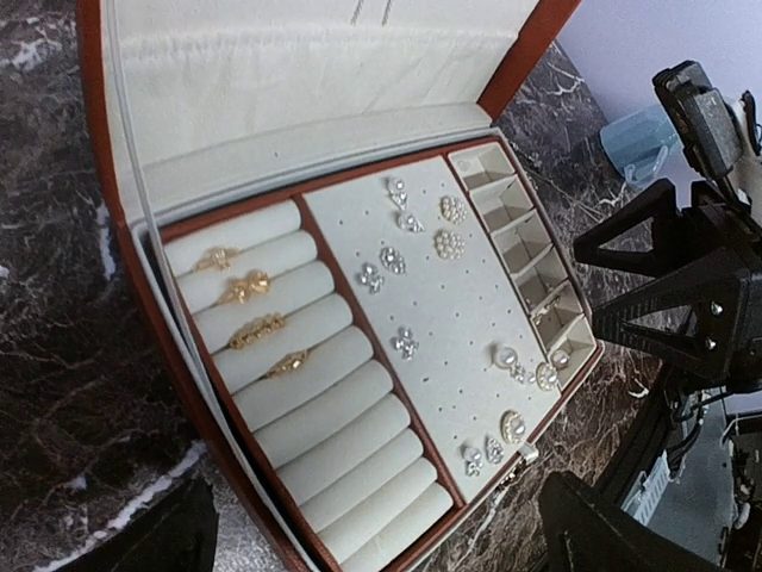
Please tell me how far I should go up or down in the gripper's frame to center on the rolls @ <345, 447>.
Down 22 mm.
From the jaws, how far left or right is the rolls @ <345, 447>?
Left 12 mm.
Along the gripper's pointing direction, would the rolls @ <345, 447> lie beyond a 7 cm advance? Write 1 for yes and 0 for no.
0
